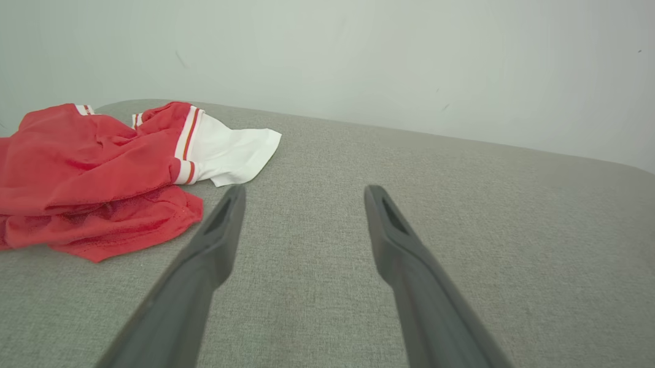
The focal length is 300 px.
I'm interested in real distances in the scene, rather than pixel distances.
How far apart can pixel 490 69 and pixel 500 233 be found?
0.446 m

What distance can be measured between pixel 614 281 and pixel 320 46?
52.0cm

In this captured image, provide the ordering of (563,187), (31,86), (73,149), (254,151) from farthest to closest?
(31,86) > (563,187) > (254,151) > (73,149)

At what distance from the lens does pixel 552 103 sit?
66.9cm

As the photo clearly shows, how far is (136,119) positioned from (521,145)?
783 mm

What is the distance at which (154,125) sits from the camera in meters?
0.299

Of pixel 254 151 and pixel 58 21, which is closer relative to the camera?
pixel 254 151

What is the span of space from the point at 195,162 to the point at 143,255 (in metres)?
0.098

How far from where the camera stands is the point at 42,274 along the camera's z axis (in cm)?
18.9

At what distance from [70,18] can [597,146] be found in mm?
1175

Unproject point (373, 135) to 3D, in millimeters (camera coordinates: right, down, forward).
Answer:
(65, -70, 434)

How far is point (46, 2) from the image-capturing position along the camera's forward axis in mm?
460

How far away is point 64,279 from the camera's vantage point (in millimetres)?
190

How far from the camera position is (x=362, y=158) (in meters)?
0.366

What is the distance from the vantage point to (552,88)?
648 millimetres

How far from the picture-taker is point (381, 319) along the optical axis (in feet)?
0.711

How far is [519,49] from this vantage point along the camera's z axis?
59.4 centimetres

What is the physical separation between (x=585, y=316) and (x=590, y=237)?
0.120 m

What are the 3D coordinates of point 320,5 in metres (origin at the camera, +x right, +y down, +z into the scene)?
(-0.013, -0.319, 0.514)

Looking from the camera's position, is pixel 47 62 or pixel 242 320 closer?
pixel 242 320

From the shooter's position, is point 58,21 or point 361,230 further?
point 58,21

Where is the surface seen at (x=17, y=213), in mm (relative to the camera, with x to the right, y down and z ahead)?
(-211, 21, 182)

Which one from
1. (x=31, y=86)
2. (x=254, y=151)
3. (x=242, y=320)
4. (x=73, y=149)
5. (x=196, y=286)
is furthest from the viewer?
(x=31, y=86)
